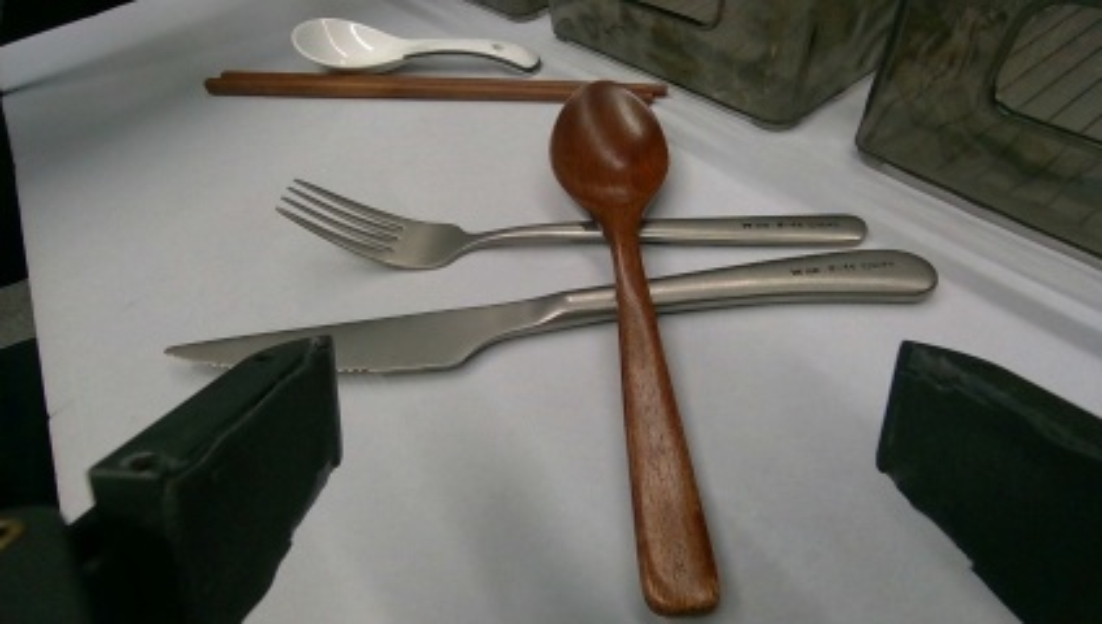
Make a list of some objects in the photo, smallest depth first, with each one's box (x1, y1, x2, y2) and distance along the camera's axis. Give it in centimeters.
- gray transparent plastic container: [858, 0, 1102, 265], 15.6 cm
- silver metal knife: [166, 250, 938, 374], 16.7 cm
- brown wooden spoon: [551, 81, 720, 616], 19.1 cm
- gray transparent plastic container: [548, 0, 897, 130], 20.0 cm
- silver metal fork: [276, 179, 865, 270], 20.0 cm
- white ceramic spoon: [291, 18, 541, 73], 29.9 cm
- brown wooden chopstick: [205, 70, 668, 101], 30.7 cm

